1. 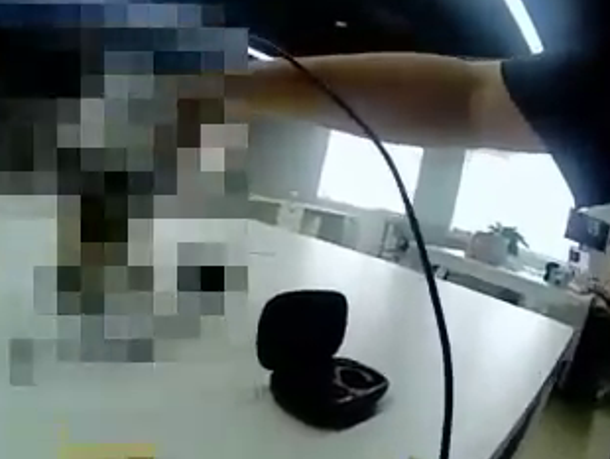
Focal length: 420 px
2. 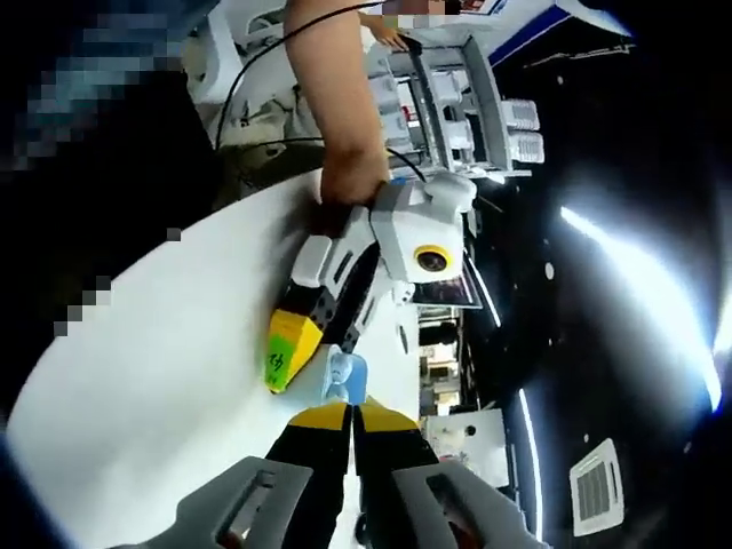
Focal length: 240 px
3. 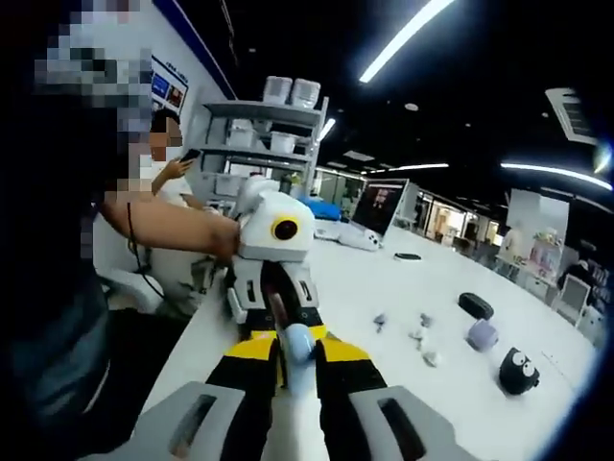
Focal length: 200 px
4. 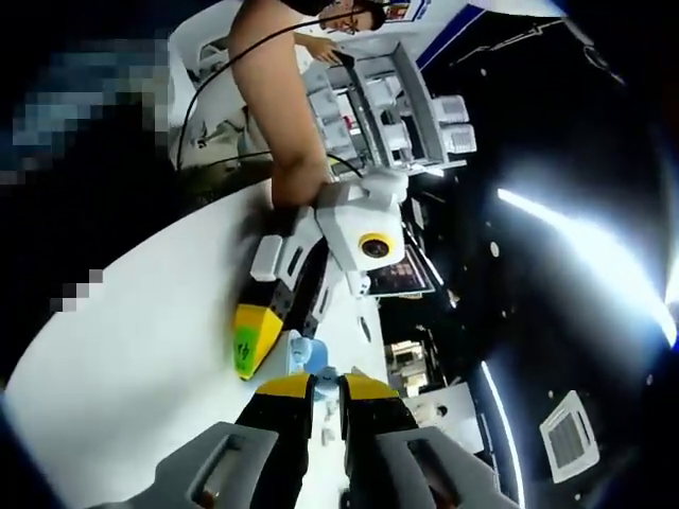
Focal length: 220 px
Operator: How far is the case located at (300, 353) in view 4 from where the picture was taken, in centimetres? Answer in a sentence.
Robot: The case located at (300, 353) in view 4 has a depth from the camera of 14 cm.
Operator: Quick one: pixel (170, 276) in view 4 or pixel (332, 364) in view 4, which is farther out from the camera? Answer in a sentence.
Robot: Out of pixel (332, 364) in view 4 and pixel (170, 276) in view 4, the one further from the camera is pixel (332, 364) in view 4.
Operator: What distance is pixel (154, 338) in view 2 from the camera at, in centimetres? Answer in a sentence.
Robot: Pixel (154, 338) in view 2 has a depth from the camera of 7 cm.
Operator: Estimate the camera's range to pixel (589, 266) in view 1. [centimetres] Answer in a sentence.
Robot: By my estimate, pixel (589, 266) in view 1 is 374 cm from the camera.
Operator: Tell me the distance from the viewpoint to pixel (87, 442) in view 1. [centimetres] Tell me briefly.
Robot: The scene depth at pixel (87, 442) in view 1 is 16 cm.
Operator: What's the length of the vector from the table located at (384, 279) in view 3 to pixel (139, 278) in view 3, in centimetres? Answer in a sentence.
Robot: A straight line from the table located at (384, 279) in view 3 to pixel (139, 278) in view 3 would be 53 cm long.
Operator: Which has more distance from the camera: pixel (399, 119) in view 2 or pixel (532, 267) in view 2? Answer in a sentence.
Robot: Of the two, pixel (532, 267) in view 2 and pixel (399, 119) in view 2, the farther is pixel (532, 267) in view 2.
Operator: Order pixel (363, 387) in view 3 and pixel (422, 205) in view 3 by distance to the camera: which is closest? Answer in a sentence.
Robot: Looking at pixel (363, 387) in view 3 and pixel (422, 205) in view 3, the camera sits closer to pixel (363, 387) in view 3.
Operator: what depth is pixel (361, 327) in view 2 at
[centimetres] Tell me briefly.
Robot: The scene depth at pixel (361, 327) in view 2 is 20 cm.
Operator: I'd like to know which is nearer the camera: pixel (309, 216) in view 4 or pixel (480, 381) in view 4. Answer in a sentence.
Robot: Between pixel (480, 381) in view 4 and pixel (309, 216) in view 4, the nearer to the camera turns out to be pixel (309, 216) in view 4.
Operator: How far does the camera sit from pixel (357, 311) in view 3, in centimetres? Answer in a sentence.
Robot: The range from the camera to pixel (357, 311) in view 3 is 26 cm.
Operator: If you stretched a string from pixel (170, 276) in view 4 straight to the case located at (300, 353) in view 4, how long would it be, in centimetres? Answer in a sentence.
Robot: The segment joining pixel (170, 276) in view 4 and the case located at (300, 353) in view 4 has a length of 9 cm.
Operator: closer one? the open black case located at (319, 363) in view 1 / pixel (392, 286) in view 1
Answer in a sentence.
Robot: Between the open black case located at (319, 363) in view 1 and pixel (392, 286) in view 1, the one more in the foreground is the open black case located at (319, 363) in view 1.
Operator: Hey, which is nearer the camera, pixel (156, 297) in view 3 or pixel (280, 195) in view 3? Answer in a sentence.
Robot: Between pixel (280, 195) in view 3 and pixel (156, 297) in view 3, the nearer to the camera turns out to be pixel (280, 195) in view 3.
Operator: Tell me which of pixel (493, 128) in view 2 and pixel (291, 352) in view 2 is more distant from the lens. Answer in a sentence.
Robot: Checking pixel (493, 128) in view 2 against pixel (291, 352) in view 2, the farther from the camera turns out to be pixel (493, 128) in view 2.
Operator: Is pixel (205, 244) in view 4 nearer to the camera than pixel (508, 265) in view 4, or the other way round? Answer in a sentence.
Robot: Of pixel (508, 265) in view 4 and pixel (205, 244) in view 4, the shallower in depth is pixel (205, 244) in view 4.
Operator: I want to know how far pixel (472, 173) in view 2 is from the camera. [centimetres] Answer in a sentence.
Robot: The distance between the lens and pixel (472, 173) in view 2 is 175 cm.
